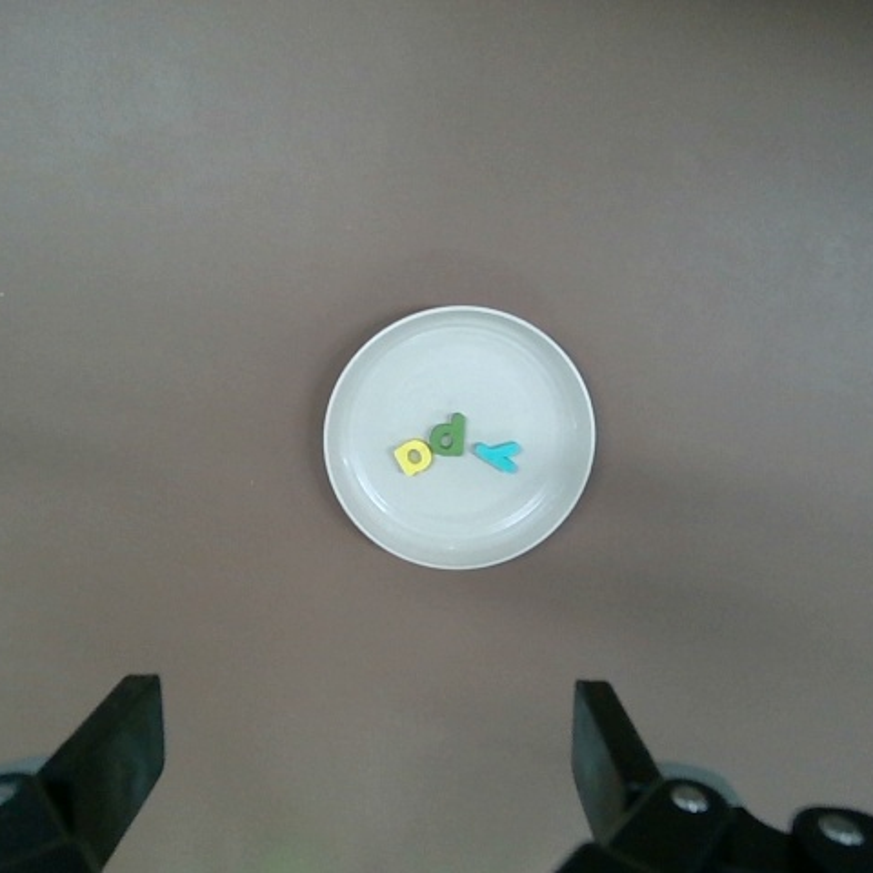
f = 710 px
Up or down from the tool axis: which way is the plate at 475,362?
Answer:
up
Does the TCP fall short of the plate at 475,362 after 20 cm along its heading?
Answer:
yes
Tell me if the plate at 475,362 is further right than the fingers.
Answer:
yes
